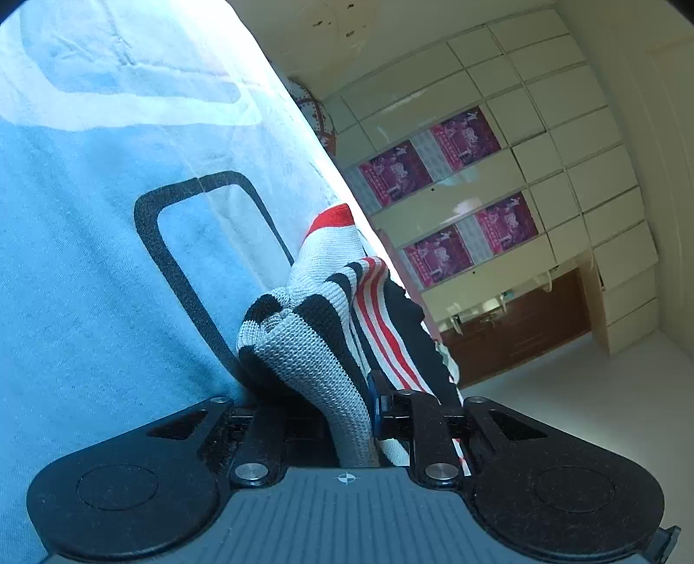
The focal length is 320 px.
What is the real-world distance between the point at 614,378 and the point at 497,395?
53.74 inches

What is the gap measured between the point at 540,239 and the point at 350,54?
200.8 cm

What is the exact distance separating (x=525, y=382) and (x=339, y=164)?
9.565ft

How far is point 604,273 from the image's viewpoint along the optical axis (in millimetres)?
2296

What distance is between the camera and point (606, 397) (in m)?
2.308

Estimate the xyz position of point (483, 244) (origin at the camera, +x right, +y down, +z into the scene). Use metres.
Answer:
(1.096, -0.483, 2.448)

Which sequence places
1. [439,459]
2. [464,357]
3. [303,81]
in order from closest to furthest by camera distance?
[439,459] < [303,81] < [464,357]

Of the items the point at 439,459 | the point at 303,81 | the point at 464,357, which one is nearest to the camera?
the point at 439,459

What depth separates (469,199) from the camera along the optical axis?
2320 mm

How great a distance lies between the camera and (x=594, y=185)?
200.6 cm

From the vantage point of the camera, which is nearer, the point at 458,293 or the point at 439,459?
the point at 439,459

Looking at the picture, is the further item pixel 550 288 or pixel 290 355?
pixel 550 288

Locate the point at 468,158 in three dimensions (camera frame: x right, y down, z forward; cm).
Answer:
(91.8, -110.0, 218.1)

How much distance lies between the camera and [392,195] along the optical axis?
2.406m

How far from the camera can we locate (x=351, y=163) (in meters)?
2.341

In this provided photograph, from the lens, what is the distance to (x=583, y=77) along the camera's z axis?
64.11 inches

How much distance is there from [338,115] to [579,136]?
1.965 meters

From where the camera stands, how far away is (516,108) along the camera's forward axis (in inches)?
75.58

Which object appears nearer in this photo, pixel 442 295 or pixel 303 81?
pixel 303 81

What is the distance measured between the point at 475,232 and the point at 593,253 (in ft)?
3.833

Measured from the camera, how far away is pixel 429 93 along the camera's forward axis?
2.010 metres

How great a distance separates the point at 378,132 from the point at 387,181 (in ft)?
1.284

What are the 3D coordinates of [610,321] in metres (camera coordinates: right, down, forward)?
(2.628, 0.177, 2.478)
